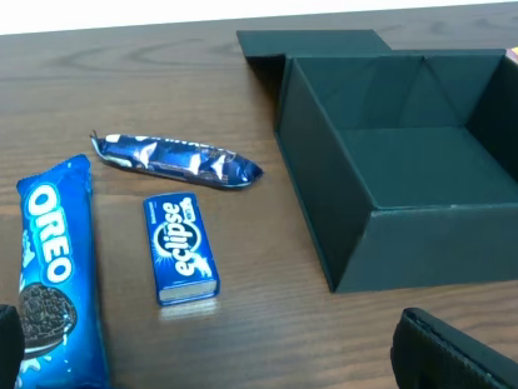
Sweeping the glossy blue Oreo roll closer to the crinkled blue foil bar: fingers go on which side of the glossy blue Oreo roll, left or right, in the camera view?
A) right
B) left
B

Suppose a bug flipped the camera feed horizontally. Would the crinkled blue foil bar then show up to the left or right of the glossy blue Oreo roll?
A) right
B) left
B

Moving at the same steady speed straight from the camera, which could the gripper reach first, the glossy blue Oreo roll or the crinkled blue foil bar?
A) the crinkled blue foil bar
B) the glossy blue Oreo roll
B

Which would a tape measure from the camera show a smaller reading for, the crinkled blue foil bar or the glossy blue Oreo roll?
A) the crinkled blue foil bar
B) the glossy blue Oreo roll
B

